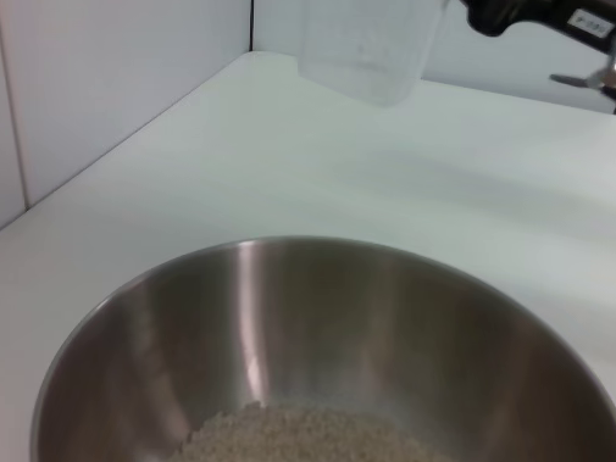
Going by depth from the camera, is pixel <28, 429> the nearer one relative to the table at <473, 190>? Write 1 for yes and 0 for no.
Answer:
1
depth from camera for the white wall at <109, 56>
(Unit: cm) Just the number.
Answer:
58
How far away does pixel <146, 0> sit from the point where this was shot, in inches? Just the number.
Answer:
24
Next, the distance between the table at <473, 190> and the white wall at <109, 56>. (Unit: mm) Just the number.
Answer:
311
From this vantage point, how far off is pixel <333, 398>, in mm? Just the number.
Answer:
393
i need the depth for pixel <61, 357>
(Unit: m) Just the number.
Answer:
0.29
